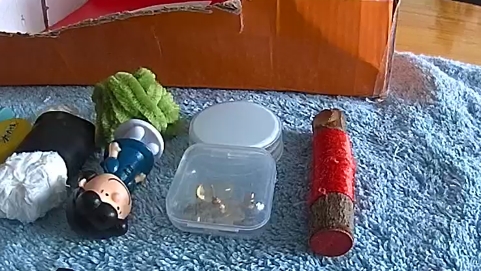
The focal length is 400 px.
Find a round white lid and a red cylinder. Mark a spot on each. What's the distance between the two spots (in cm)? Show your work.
Round white lid: pixel (234, 131), depth: about 16.0 cm
Red cylinder: pixel (329, 182), depth: about 13.1 cm
Difference across the image: about 3.8 cm
Depth difference = 16.0 - 13.1 = 2.9 cm
Total distance = sqrt(difference across the image^2 + depth difference^2) = sqrt(3.8^2 + 2.9^2) = 4.8 cm
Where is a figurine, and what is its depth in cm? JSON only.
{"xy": [108, 189], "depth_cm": 12.3}
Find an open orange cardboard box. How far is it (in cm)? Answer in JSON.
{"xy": [177, 56], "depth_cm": 19.4}
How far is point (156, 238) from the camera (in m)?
0.13
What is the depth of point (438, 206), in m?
0.14
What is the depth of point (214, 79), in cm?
20.7
